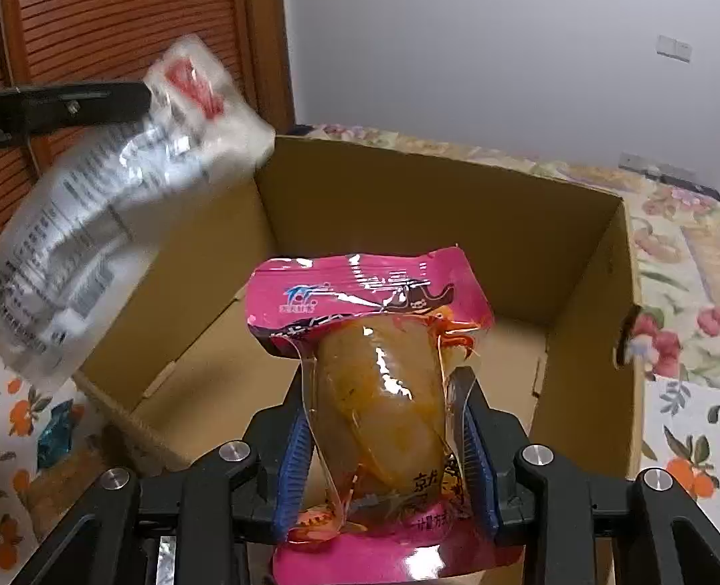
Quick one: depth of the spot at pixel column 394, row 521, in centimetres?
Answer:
The spot at pixel column 394, row 521 sits about 8.8 cm away.
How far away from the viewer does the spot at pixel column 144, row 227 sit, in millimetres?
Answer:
Close to 171 mm.
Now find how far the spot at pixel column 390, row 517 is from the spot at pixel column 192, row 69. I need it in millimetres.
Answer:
Close to 199 mm.
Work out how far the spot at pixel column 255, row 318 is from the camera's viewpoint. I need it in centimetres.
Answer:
Maybe 12.5 cm.
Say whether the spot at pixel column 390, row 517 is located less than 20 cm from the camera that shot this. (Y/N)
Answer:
Y
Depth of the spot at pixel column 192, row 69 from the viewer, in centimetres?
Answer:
It's roughly 16.6 cm from the lens.
